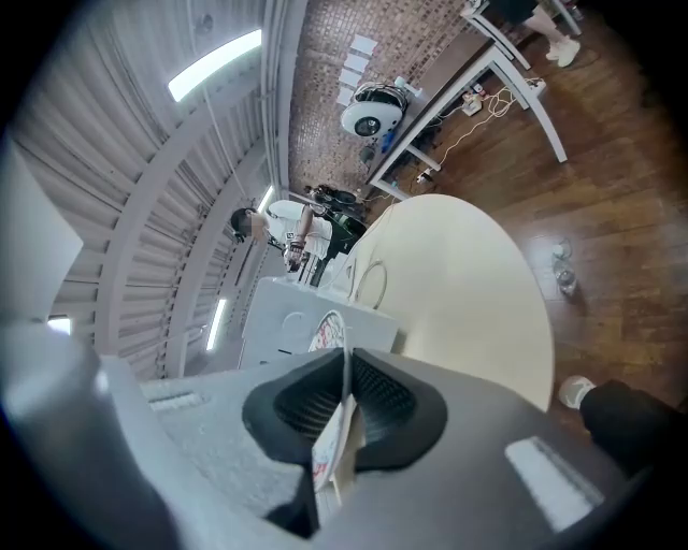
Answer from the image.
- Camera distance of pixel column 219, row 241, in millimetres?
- Approximately 2983 mm.
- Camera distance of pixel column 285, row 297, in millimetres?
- Approximately 219 mm.
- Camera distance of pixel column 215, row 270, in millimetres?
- Approximately 3178 mm.
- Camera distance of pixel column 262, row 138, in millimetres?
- Approximately 2662 mm.
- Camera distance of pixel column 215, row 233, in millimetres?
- Approximately 2284 mm.
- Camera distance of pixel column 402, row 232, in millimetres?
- Approximately 422 mm.
